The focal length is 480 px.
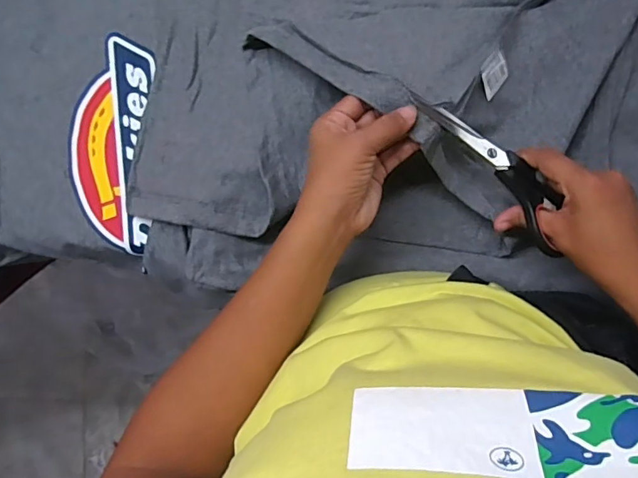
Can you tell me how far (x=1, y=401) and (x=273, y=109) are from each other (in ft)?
5.169

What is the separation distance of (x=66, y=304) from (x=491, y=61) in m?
1.339

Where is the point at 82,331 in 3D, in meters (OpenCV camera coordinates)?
(-0.657, 0.260, 1.386)

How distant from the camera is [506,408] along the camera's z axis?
0.199 meters

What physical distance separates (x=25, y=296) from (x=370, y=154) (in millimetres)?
1414

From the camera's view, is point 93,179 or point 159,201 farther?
point 93,179

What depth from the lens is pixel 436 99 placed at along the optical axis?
14.58 inches

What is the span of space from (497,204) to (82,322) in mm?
1291

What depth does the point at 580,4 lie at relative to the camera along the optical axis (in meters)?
0.395

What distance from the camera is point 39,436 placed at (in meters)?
1.488

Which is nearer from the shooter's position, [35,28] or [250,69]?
[250,69]

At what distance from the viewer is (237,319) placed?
1.110 feet

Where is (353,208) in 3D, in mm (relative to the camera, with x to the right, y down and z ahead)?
(25, -22, 345)

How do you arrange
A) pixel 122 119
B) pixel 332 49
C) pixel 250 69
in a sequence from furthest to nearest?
pixel 122 119 > pixel 250 69 > pixel 332 49

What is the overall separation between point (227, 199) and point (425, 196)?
0.588ft

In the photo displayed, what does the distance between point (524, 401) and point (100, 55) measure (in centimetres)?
48.7

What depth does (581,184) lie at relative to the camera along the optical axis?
0.329 metres

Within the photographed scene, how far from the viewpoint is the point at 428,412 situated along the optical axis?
196mm

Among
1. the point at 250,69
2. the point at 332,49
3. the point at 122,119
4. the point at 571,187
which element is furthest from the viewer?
the point at 122,119

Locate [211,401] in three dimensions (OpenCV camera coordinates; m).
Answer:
(-0.070, 0.107, 0.318)

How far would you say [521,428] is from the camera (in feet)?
0.630

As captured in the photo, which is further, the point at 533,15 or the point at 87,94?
the point at 87,94

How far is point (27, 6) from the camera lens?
484 mm
